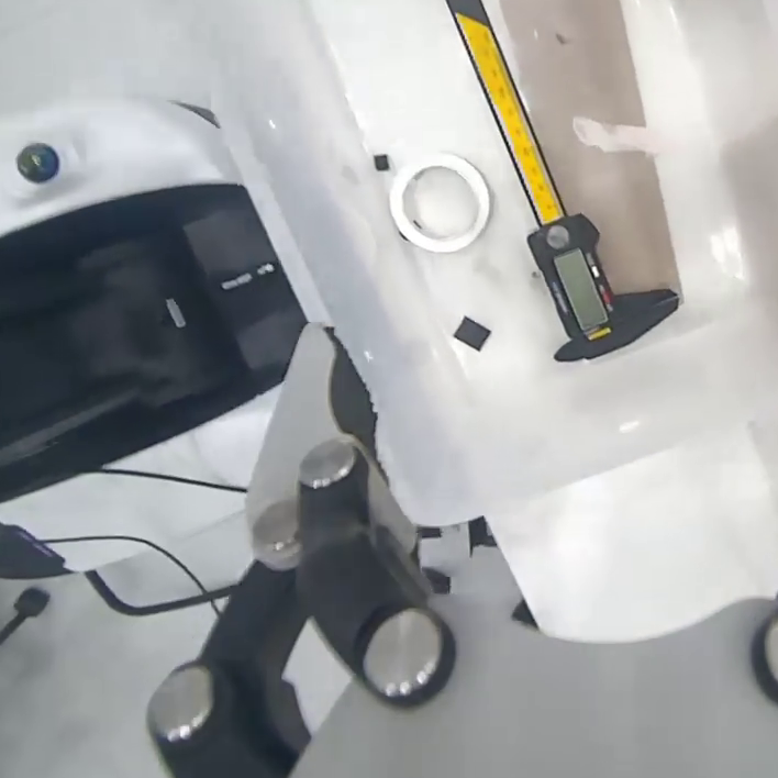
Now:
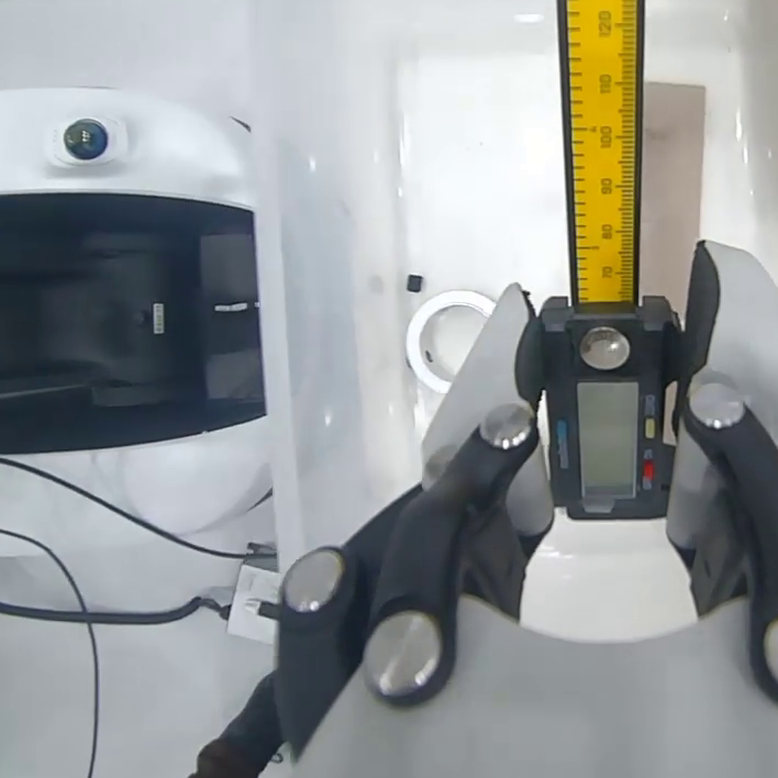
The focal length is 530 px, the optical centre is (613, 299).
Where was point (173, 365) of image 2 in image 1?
[206, 351]
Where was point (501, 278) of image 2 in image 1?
[457, 134]
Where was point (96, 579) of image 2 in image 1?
[205, 558]
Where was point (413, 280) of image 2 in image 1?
[379, 160]
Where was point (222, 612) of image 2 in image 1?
hidden
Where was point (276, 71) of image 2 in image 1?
out of view
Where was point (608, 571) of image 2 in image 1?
[631, 366]
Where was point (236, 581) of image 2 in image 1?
hidden
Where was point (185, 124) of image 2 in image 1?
[123, 119]
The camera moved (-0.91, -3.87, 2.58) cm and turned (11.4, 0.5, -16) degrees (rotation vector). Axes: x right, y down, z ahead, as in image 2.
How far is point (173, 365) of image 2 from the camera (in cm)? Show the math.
Match in image 1: (206, 351)
Lens distortion: too large to triangulate
Depth by eye ≈ 69.2 cm
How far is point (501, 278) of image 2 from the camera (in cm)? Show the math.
Match in image 1: (457, 134)
Lens distortion: small
Without the rotation = (457, 134) rotated by (-11.4, -0.5, 16) degrees = (495, 208)
Parallax in y = 208 − 278 = -70 px
Pixels from centre = 208 − 299 = -91 px
Depth = (focal length × move down − pixels from centre × move ahead) / parallax = (530 × (-3.87) − (-91) × 2.58) / (-70) = (-2051.1 − (-234.78)) / (-70) = -1816.32 / (-70) = 25.9 cm
